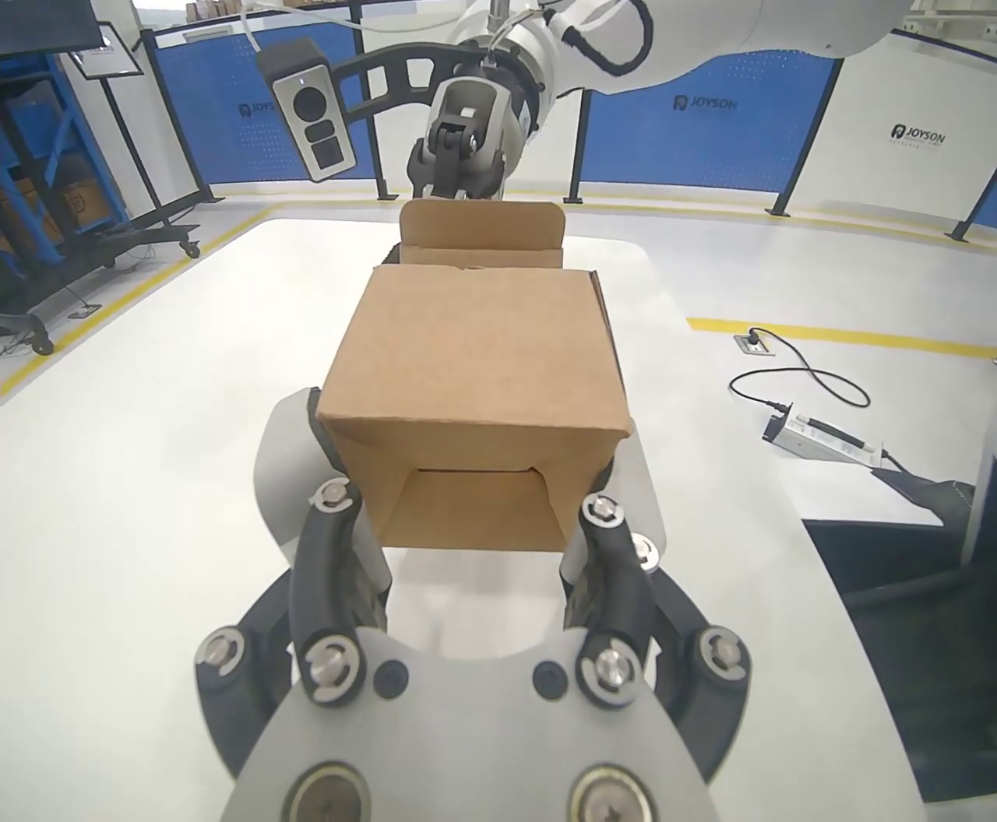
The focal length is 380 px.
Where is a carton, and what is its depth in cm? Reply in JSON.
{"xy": [481, 351], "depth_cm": 10.5}
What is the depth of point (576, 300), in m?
0.121
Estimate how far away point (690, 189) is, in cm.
256.6
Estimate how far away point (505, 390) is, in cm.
9.6
